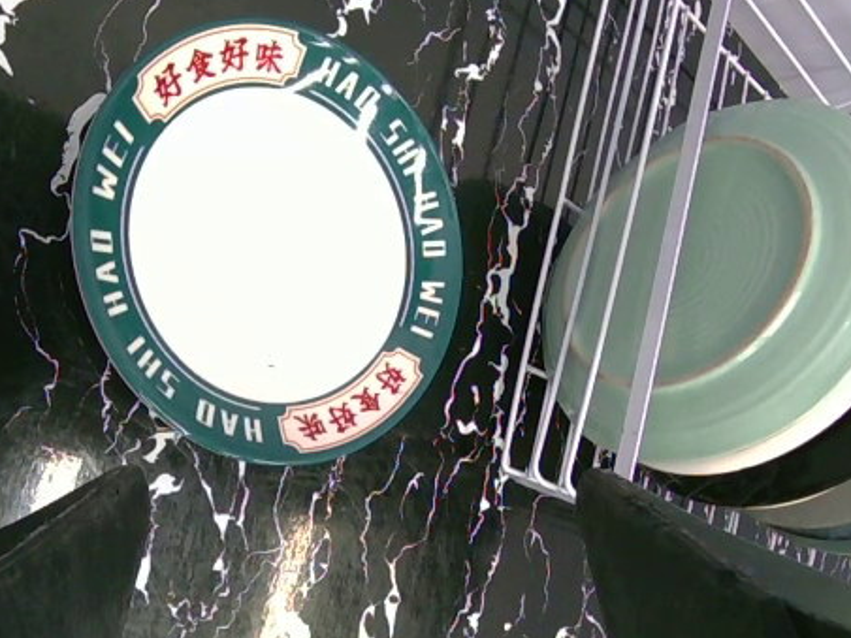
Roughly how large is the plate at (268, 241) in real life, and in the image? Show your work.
Real span: about 19.5 cm
Edges: (230, 22), (303, 462)
Span in the image = sqrt((303 - 230)^2 + (462 - 22)^2) = 446 px
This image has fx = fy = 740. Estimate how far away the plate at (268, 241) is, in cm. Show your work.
Depth = focal length * real span / span in the image = 740 * 19.5 / 446 = 32.4 cm
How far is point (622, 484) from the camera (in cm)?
13.2
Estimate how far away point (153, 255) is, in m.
0.31
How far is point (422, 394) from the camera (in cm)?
41.3
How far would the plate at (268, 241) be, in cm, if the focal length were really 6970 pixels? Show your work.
Depth = focal length * real span / span in the image = 6970 * 19.5 / 446 = 304.7 cm
